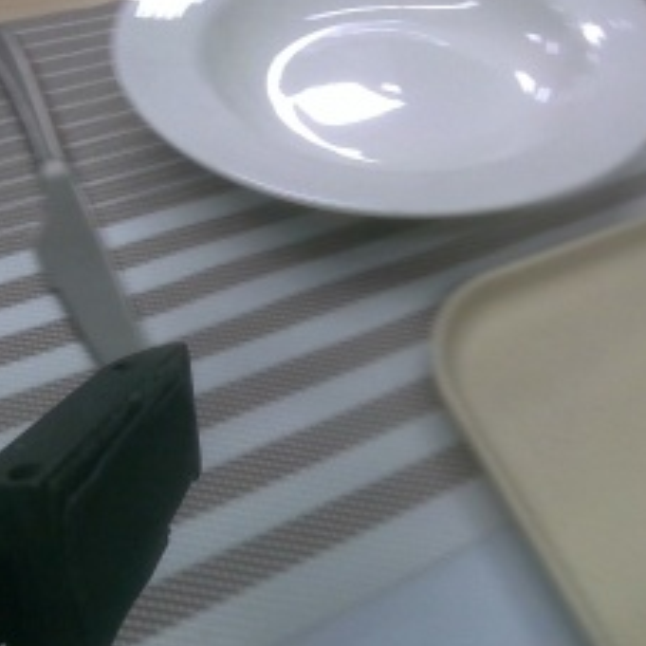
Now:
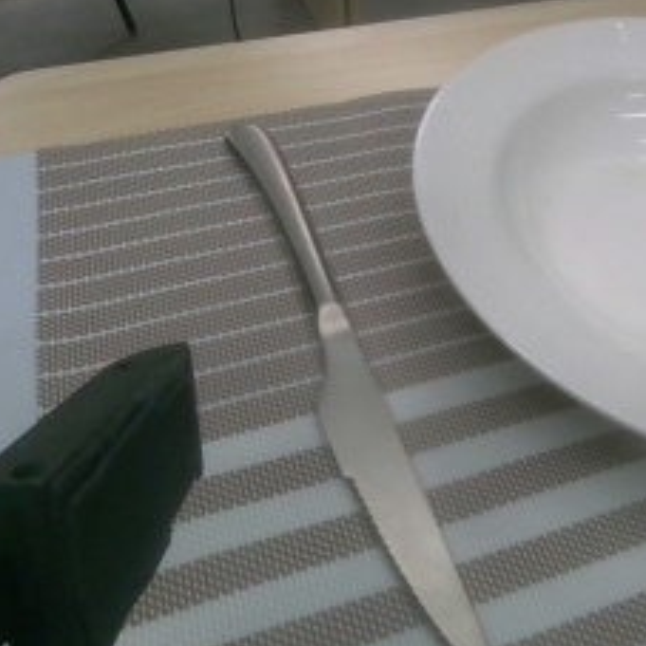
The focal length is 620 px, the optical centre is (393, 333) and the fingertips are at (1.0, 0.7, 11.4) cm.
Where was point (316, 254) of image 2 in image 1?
[48, 127]
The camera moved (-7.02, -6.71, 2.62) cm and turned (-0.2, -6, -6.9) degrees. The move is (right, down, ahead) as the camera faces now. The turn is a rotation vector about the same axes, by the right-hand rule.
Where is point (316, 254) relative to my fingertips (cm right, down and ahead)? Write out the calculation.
In image 1: (48, 127)
Lens distortion: small
With the camera's turn undone = (48, 127) rotated by (0.2, 6, 6.9) degrees = (154, 100)
Shift in x = 154 - 316 = -162 px
Pixels from centre = 154 - 393 = -239 px
Depth = (focal length * move right - pixels from centre * move ahead) / shift = (620 * (-7.02) - (-239) * 2.62) / (-162) = (-4352.4 - (-626.18)) / (-162) = -3726.22 / (-162) = 23.0 cm
Right of the camera = (x - centre x) * depth / focal length = (316 - 393) * 23.0 / 620 = -2.9 cm
Down from the camera = (y - centre y) * depth / focal length = (254 - 333) * 23.0 / 620 = -2.9 cm
From the fingertips = (right, down, depth) - fingertips = (-2.9, -2.9, 23.0) - (1.0, 0.7, 11.4) = (-3.9, -3.6, 11.6) cm
Is that point where the fingertips would close? no
